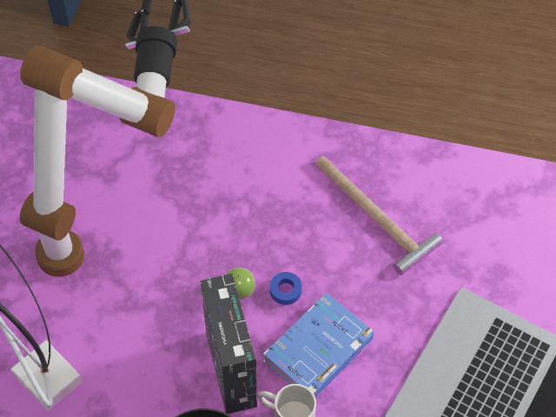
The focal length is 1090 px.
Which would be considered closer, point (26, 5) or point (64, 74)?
point (64, 74)

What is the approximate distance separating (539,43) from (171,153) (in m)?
1.456

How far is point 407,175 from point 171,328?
585 millimetres

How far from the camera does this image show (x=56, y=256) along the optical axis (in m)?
2.074

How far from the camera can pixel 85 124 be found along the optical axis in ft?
7.555

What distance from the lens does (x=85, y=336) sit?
2.038 metres

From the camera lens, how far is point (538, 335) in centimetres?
203.3

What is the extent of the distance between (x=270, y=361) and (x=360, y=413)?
0.188 metres

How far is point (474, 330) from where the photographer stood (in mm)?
2038

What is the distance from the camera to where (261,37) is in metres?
3.252

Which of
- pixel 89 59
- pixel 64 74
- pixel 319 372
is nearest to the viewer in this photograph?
pixel 64 74

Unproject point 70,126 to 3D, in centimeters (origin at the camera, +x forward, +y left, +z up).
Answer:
(230.0, 43.9, 17.4)

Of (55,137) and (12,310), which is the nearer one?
(55,137)

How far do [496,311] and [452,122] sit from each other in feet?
3.674

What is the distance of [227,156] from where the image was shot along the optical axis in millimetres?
2261

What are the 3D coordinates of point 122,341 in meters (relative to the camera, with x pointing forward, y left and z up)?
(2.033, 0.292, -0.250)

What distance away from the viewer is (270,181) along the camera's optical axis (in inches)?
87.77
